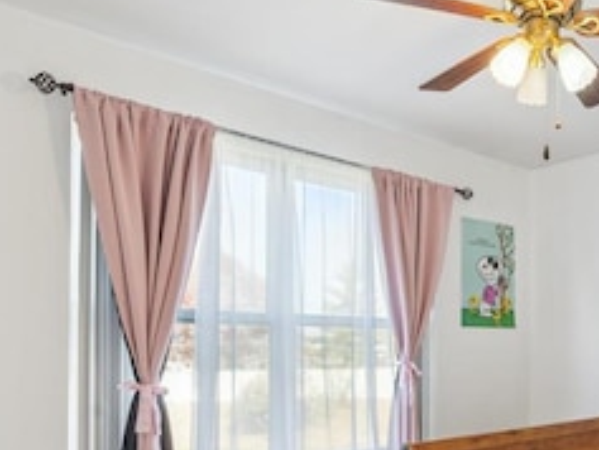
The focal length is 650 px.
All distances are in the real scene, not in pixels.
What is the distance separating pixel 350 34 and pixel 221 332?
1.25 m

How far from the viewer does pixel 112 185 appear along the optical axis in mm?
2631

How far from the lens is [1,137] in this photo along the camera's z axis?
2.63 metres

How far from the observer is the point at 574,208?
11.8ft

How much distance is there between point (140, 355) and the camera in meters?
2.57

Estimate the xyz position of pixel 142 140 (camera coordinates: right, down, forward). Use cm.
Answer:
(-51, -27, 274)

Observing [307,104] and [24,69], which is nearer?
[24,69]

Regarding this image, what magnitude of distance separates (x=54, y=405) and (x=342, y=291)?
1.21 m

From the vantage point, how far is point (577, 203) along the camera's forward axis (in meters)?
3.59

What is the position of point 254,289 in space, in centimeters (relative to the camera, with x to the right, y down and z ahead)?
(-16, 29, 289)

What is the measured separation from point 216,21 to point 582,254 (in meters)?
2.21

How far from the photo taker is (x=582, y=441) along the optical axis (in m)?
2.85

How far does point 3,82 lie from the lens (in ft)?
8.74

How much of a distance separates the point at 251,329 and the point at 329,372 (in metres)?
0.42

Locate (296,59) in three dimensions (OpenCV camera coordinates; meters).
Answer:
(0.04, -0.62, 2.80)

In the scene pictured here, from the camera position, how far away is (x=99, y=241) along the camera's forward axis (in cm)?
266

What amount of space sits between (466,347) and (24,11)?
7.69ft

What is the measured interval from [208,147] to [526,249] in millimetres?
1992

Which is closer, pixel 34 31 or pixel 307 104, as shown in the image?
pixel 34 31

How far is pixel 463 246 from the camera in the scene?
3553 millimetres

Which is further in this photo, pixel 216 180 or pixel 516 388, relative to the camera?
pixel 516 388
